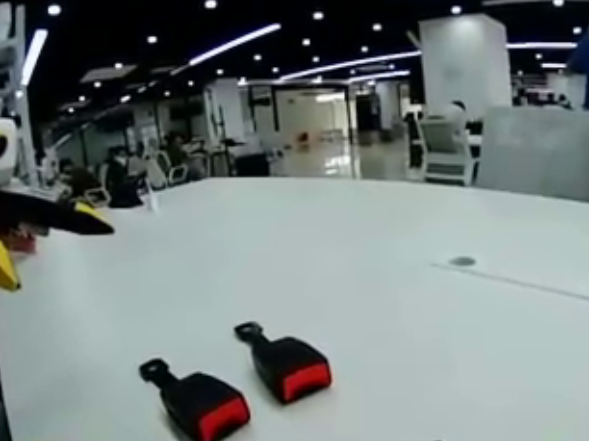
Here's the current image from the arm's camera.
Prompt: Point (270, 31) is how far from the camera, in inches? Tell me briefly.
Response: Point (270, 31) sits 225.5 inches from the camera.

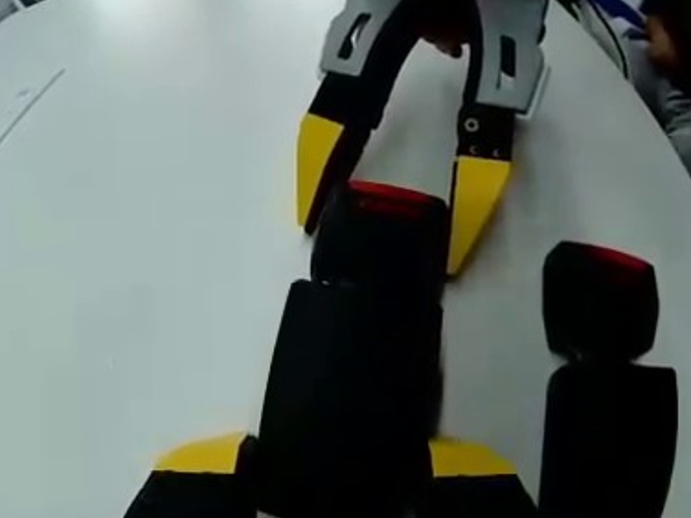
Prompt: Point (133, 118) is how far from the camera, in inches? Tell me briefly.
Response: Point (133, 118) sits 8.8 inches from the camera.

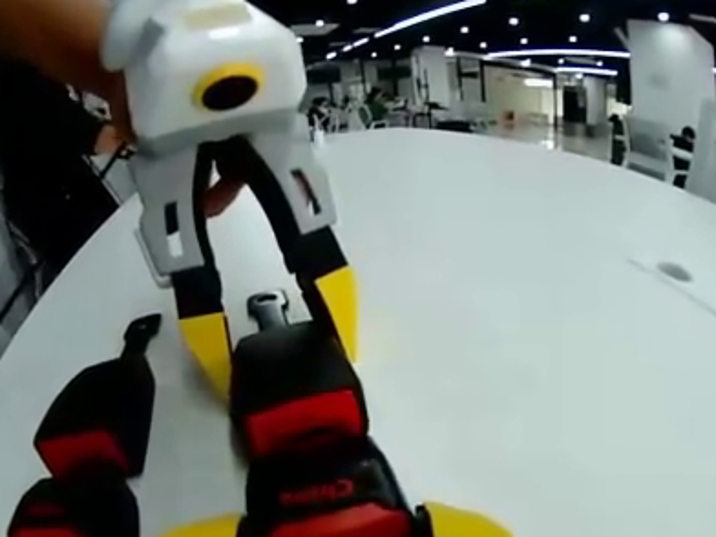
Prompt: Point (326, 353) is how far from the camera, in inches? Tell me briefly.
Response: Point (326, 353) sits 6.3 inches from the camera.

